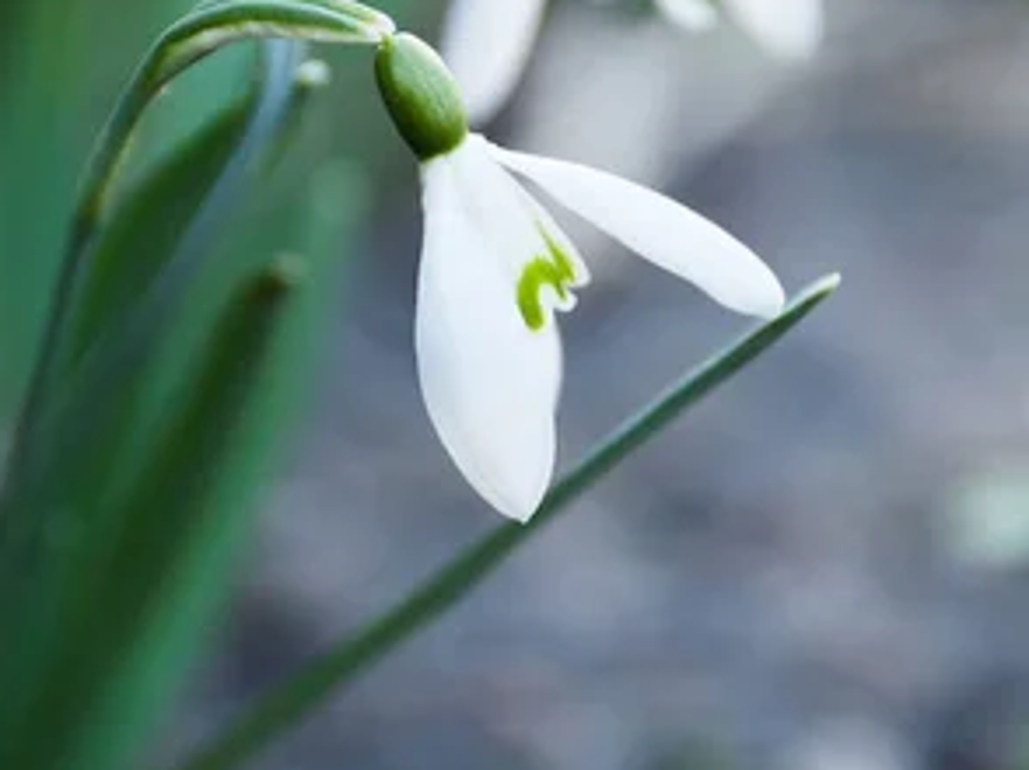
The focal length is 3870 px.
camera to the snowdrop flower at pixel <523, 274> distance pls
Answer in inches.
8.4 inches
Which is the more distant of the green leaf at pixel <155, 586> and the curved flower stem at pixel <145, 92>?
the green leaf
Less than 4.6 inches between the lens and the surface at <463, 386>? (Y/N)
N
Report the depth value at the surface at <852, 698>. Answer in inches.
14.4 inches
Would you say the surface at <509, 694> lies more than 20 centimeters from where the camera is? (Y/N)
Y
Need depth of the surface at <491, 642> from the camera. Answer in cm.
38.4 centimeters
